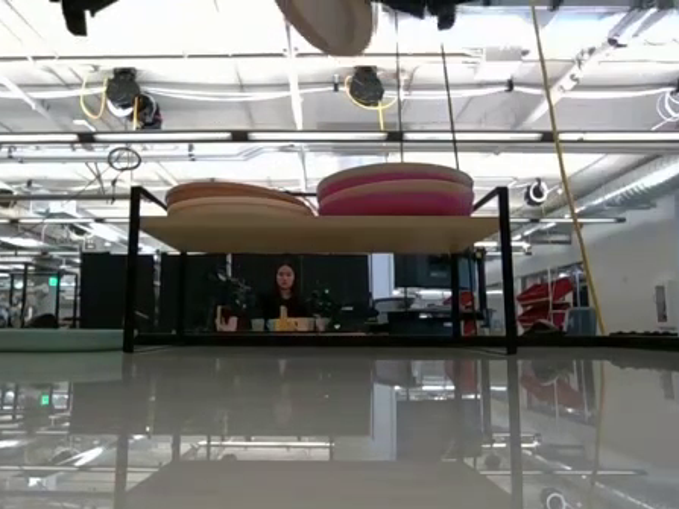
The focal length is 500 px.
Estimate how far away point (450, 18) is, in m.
0.589
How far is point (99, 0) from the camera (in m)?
0.507
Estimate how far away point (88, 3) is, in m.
0.504
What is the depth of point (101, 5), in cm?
51.4
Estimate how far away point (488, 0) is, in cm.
53.0
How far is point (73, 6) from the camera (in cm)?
51.5
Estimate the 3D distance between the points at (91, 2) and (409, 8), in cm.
33.8
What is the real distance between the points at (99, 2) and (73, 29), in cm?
5.7
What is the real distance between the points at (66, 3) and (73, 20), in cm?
1.9
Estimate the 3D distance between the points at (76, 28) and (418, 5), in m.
0.378
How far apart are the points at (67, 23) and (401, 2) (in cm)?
36.7
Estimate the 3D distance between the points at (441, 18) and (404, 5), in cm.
5.8
